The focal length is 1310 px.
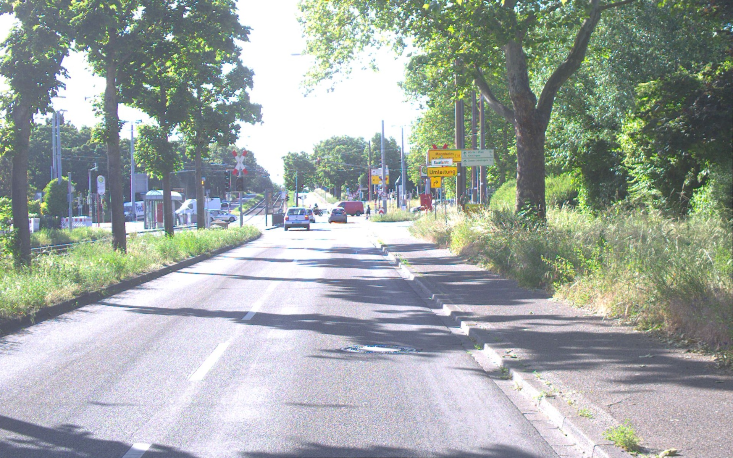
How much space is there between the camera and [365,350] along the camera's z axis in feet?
44.2

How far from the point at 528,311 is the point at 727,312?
6.10m

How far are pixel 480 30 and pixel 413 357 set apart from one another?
1708 cm

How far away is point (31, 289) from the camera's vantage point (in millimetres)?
17626

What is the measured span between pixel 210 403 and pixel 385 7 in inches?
918

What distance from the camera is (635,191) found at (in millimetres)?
49571

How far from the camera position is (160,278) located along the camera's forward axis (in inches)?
1058

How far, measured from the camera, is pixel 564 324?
50.2 feet

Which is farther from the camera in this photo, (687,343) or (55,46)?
(55,46)

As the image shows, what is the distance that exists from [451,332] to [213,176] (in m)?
38.4

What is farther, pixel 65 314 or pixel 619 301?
pixel 65 314

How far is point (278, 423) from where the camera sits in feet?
29.6

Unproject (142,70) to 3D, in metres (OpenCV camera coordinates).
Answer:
(-5.61, -3.88, 33.16)

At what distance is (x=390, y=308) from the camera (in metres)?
18.9

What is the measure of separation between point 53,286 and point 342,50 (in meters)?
17.4

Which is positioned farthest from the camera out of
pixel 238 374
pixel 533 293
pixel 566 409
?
pixel 533 293

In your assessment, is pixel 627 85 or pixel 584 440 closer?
pixel 584 440

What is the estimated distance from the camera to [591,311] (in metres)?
16.7

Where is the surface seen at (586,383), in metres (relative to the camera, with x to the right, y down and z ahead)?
(1.77, 1.26, 10.44)

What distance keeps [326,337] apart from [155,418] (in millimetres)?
5577

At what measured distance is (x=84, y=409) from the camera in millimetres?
9676

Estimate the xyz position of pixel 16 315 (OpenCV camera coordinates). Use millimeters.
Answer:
(-4292, 1115, 16177)

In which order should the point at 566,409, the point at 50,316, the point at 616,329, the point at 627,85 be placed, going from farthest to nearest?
the point at 627,85 → the point at 50,316 → the point at 616,329 → the point at 566,409
